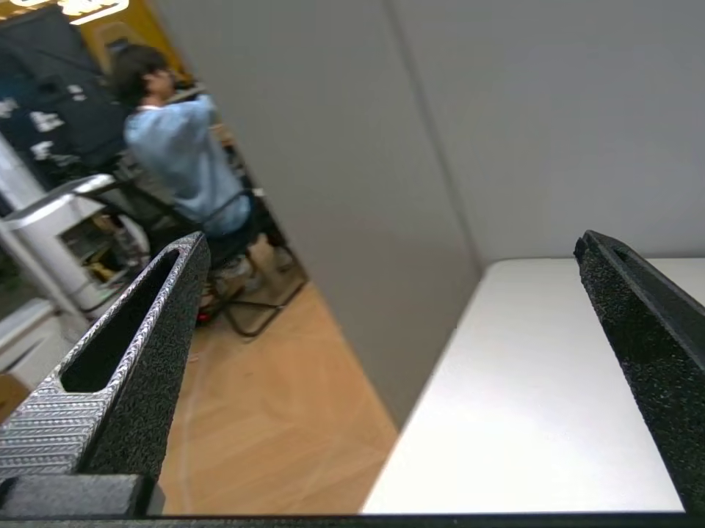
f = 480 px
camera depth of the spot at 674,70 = 18.5 inches.
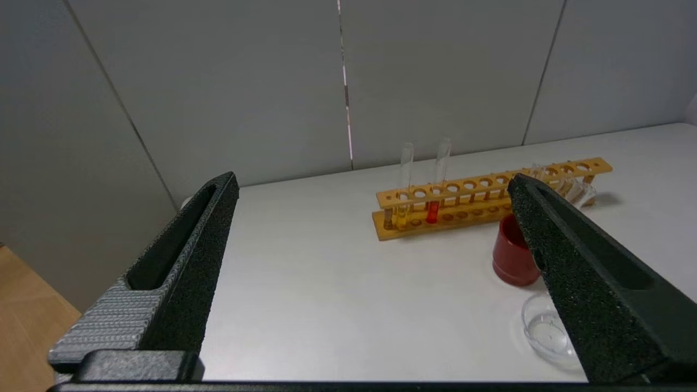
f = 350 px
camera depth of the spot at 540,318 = 19.2 inches.
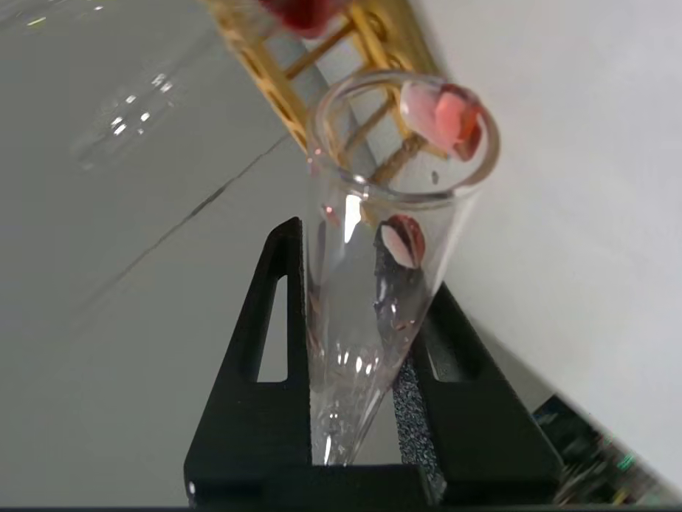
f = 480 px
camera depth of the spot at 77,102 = 15.9 inches.
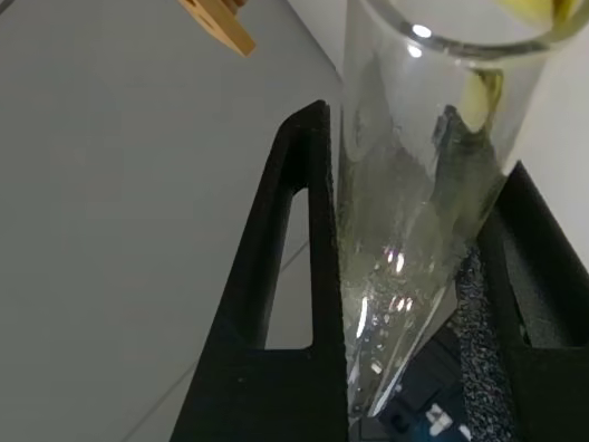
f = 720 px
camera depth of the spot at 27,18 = 19.5 inches.
